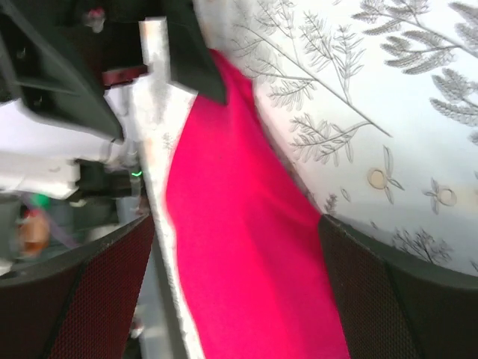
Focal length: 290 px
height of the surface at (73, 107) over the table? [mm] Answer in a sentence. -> Its height is 114 mm.
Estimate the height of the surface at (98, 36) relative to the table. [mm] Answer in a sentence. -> It's 95 mm up.
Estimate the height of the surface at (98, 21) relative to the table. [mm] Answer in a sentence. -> Its height is 95 mm.
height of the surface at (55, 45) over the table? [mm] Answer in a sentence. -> It's 120 mm up.
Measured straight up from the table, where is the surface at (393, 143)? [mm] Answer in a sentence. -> It's 0 mm up.
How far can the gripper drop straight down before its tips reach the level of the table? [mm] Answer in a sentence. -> The drop is 43 mm.
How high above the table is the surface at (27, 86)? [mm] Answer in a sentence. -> It's 139 mm up.
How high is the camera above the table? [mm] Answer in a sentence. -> It's 109 mm up.
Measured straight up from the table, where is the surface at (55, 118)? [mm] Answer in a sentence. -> It's 125 mm up.
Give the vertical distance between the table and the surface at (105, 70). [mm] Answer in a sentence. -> Its height is 91 mm.
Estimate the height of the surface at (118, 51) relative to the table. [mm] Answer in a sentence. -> It's 80 mm up.
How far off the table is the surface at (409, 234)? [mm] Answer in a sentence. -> Its height is 0 mm.
